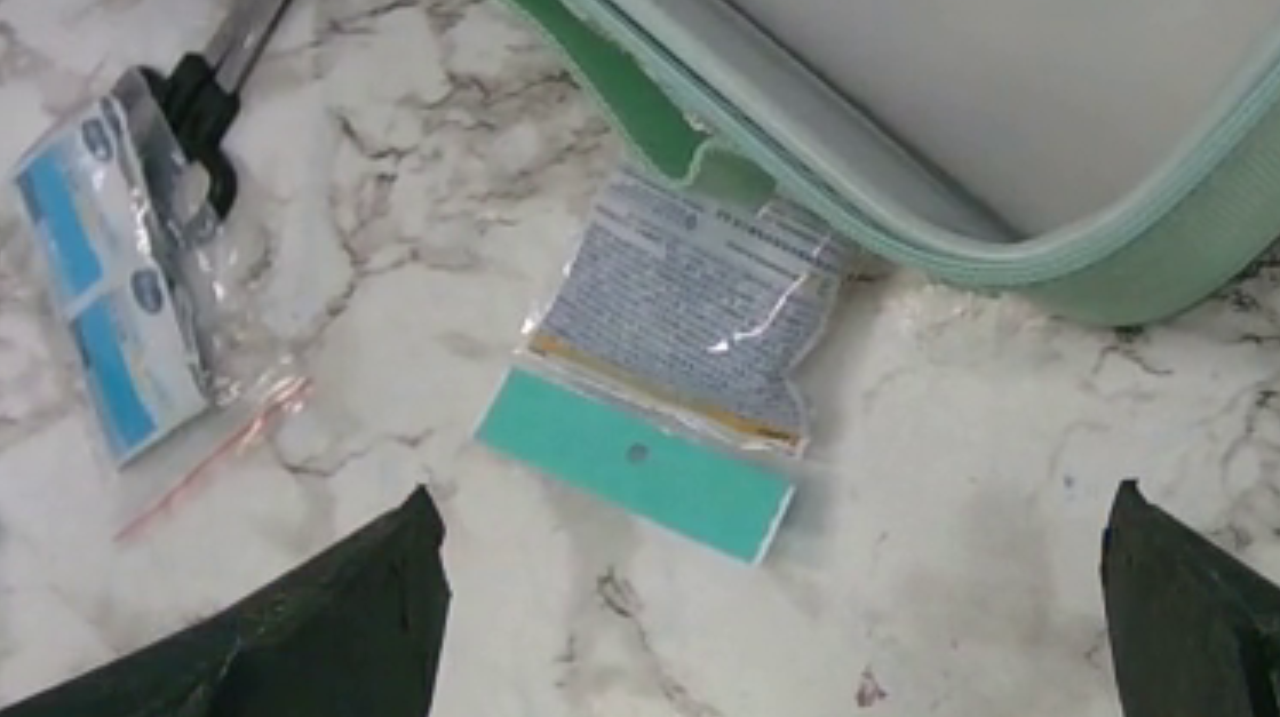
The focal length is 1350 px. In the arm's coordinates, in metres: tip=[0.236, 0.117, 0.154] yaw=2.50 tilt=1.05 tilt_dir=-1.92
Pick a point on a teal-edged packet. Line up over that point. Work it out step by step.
Teal-edged packet: at (653, 399)
Where the gripper would land: (1111, 518)
Gap right in the image ≈ -0.100 m
Gap up in the image ≈ 0.028 m
Image right, in the arm's axes = (cos(yaw), sin(yaw)) = (cos(2.50), sin(2.50)) = (-0.801, 0.598)
Image up, in the arm's axes = (-sin(yaw), cos(yaw)) = (-0.598, -0.801)
Move = gap right * image right + gap up * image up = -0.100 * (-0.801, 0.598) + 0.028 * (-0.598, -0.801) = (0.063, -0.082) m
New position = tip + move = (0.236, 0.117) + (0.063, -0.082) = (0.299, 0.035) m
Length of the move = sqrt(0.063^2 + (-0.082)^2) = 0.103 m
Lined up to begin with (within 0.02 m)? 0.103 >= 0.02, so no
